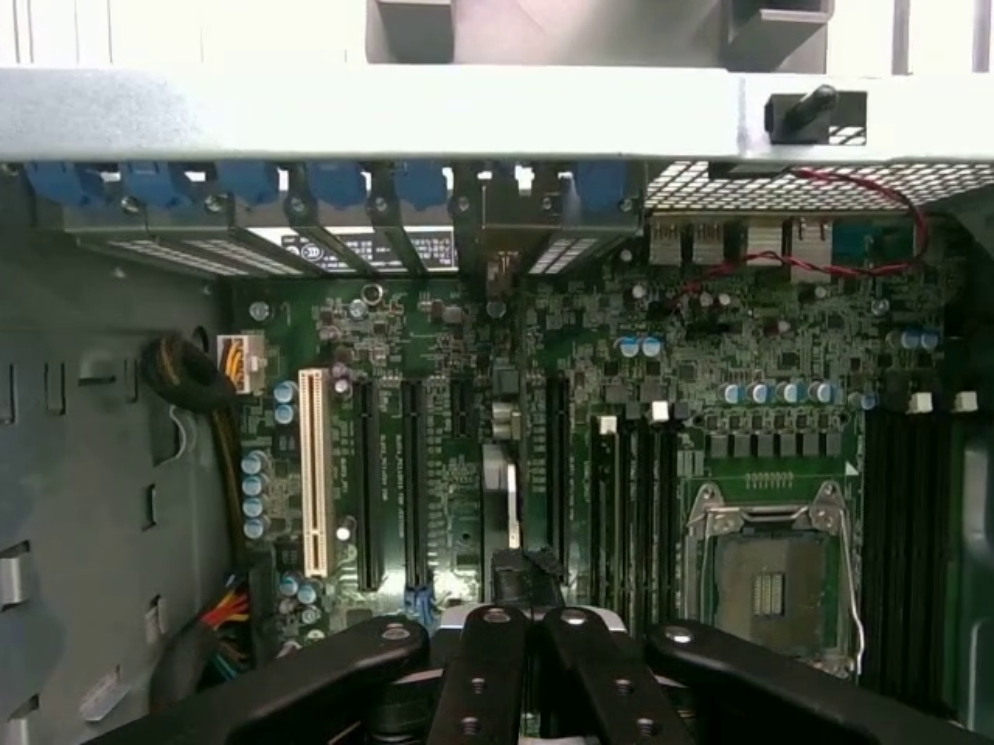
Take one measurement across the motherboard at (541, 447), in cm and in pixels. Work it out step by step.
Real size: about 27.3 cm
Endpoints: (243, 441), (864, 455)
Size in pixels = sqrt((864 - 243)^2 + (455 - 441)^2) = 621 px
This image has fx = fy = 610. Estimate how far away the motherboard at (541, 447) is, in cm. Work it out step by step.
Depth = focal length * real size / size in pixels = 610 * 27.3 / 621 = 26.8 cm
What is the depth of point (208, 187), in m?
0.148
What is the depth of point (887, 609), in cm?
27.3
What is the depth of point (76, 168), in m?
0.134
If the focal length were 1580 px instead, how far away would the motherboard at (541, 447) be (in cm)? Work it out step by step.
Depth = focal length * real size / size in pixels = 1580 * 27.3 / 621 = 69.5 cm
